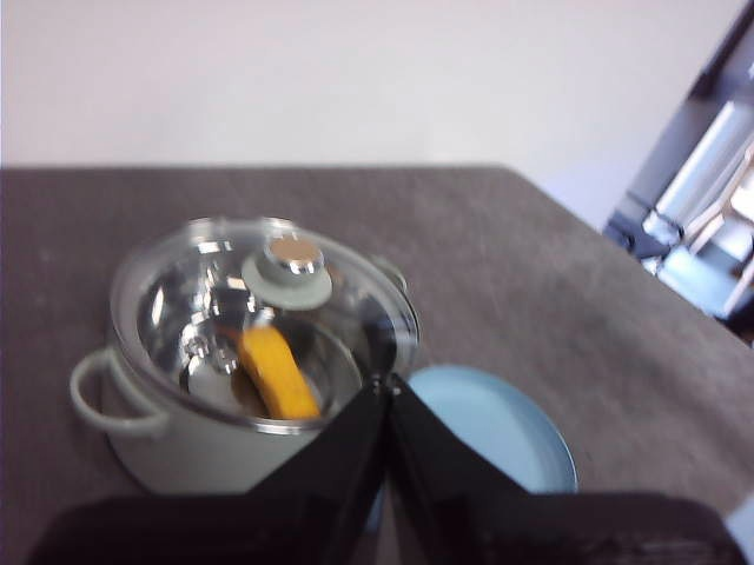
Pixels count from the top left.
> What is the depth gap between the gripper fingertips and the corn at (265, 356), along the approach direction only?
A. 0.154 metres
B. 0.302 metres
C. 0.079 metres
B. 0.302 metres
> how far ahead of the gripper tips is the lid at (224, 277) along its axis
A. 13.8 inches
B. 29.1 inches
A. 13.8 inches
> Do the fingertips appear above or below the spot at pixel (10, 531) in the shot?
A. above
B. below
A. above
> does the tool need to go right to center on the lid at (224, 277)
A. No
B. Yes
A. No
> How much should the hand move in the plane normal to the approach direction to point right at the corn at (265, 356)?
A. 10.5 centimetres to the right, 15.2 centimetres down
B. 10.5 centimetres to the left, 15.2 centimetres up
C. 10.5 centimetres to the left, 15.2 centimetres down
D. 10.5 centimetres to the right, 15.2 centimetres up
C. 10.5 centimetres to the left, 15.2 centimetres down
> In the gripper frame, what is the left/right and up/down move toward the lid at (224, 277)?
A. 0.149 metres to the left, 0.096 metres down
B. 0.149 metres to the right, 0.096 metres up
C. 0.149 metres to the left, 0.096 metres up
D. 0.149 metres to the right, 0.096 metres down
A. 0.149 metres to the left, 0.096 metres down
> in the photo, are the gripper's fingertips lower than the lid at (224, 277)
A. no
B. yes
B. yes
